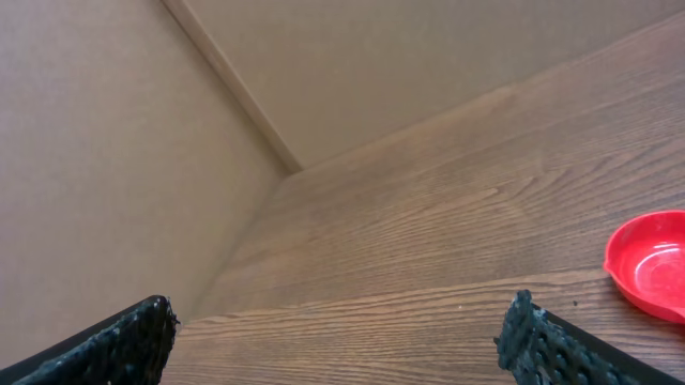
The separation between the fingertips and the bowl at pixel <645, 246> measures 9in.
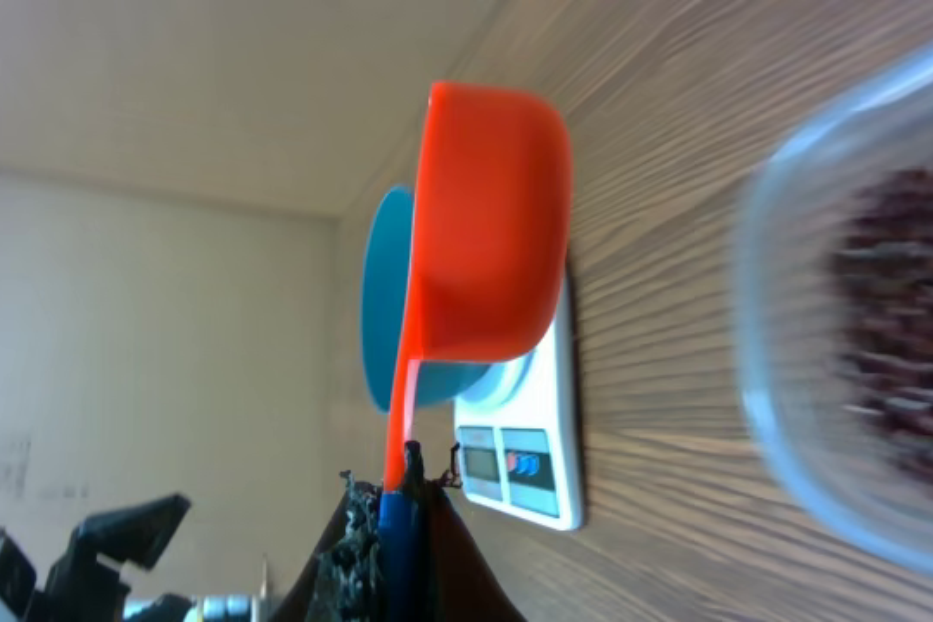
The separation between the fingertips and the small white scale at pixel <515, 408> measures 12in.
